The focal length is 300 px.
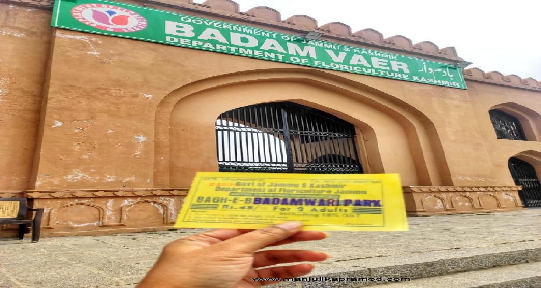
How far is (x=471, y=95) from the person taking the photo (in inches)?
359

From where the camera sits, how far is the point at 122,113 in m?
5.00

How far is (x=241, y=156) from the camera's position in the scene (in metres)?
6.50

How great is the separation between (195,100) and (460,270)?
5.30 meters

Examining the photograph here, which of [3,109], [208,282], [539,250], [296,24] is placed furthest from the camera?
[296,24]

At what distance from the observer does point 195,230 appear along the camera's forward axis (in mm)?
4395

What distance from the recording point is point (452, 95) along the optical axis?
27.8 ft

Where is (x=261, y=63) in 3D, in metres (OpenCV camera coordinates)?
(-0.19, -1.79, 6.72)

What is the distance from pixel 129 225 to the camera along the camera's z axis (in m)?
4.48

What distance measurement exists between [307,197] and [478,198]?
827cm

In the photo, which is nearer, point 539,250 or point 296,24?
point 539,250

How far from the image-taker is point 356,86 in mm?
7629

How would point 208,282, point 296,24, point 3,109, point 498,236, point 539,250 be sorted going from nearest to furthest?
point 208,282, point 539,250, point 498,236, point 3,109, point 296,24

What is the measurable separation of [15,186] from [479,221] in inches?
282

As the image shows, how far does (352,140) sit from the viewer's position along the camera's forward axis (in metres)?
8.05

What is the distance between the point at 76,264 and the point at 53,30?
5.05m

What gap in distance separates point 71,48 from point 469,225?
6.82 metres

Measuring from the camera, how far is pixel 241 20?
6.89 meters

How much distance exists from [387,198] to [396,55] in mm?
8400

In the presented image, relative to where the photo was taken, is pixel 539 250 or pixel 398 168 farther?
pixel 398 168

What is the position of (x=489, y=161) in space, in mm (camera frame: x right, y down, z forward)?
(5823, 461, 8023)

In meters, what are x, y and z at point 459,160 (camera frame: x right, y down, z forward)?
(4.76, 0.41, 7.60)

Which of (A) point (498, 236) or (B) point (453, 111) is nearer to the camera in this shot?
(A) point (498, 236)
